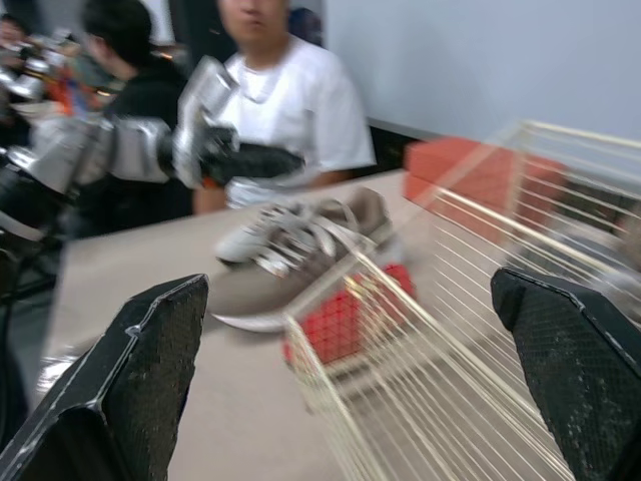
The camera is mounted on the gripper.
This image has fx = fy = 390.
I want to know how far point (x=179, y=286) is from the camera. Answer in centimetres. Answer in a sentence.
The camera sees point (x=179, y=286) at a depth of 8.7 cm.
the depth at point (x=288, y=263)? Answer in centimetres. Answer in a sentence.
In this image, the depth of point (x=288, y=263) is roughly 40.5 cm.
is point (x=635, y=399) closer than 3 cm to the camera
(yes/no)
No.
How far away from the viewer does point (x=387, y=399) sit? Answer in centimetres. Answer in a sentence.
Measured from the camera, point (x=387, y=399) is 32.6 cm away.
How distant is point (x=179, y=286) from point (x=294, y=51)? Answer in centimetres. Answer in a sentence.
The distance from point (x=294, y=51) to point (x=179, y=286) is 98.2 cm.
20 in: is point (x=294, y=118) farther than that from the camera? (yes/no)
Yes.
